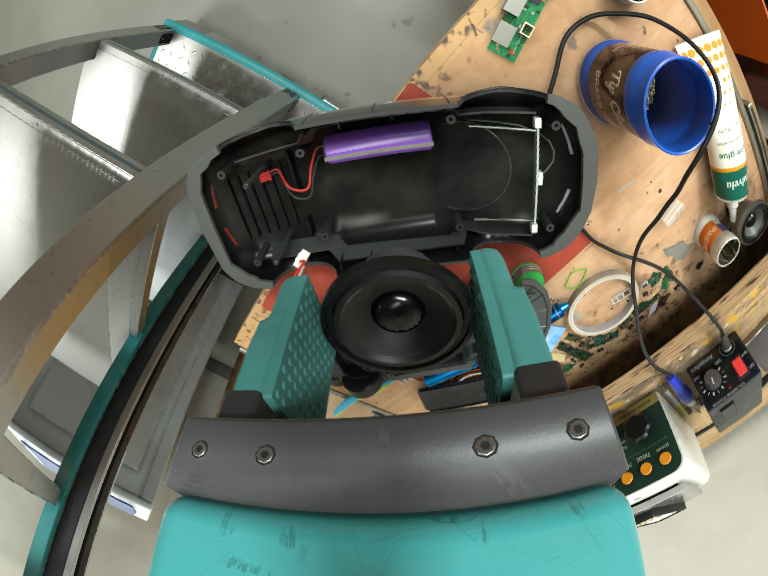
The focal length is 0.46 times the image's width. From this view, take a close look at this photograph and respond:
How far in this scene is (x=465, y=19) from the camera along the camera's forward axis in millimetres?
160

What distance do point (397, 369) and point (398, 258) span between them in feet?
0.18

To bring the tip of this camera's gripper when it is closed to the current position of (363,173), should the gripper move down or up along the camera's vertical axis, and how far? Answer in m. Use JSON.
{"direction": "up", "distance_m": 0.082}

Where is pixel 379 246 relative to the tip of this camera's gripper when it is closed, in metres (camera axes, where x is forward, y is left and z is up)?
(0.103, 0.008, 0.033)

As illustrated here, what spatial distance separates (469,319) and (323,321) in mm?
53

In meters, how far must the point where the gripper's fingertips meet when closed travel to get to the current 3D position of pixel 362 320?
0.01

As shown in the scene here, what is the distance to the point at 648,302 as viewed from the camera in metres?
0.29

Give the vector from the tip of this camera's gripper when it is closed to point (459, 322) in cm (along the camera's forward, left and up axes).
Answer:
(-0.7, -2.3, -0.7)

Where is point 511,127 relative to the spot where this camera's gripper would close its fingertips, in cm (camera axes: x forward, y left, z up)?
(4.1, -6.6, 9.4)

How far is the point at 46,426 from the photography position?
0.49m

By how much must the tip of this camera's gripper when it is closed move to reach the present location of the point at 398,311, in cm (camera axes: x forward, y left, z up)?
(-0.5, -0.1, -0.3)

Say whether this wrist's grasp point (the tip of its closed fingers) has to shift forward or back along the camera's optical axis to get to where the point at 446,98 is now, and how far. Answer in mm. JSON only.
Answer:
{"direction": "forward", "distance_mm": 32}

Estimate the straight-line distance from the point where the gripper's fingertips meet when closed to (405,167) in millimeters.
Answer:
124

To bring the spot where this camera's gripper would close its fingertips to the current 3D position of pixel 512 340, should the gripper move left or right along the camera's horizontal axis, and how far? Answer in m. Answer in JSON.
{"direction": "right", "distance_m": 0.027}

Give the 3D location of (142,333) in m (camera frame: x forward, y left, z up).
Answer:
(0.414, 0.343, -0.065)

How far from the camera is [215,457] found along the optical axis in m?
0.06

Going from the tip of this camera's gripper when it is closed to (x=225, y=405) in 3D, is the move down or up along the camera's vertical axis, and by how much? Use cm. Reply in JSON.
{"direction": "down", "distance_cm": 2.5}

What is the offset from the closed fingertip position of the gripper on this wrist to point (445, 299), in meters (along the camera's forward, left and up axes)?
(-0.011, -0.017, 0.001)

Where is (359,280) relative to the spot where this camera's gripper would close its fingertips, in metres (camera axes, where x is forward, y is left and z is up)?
(-0.016, 0.013, 0.008)

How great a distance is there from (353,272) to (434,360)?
2.16 inches
